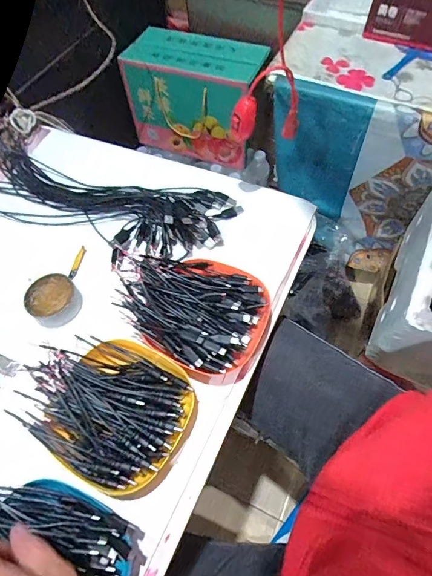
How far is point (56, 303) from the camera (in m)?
0.455
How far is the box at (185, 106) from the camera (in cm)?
94.0
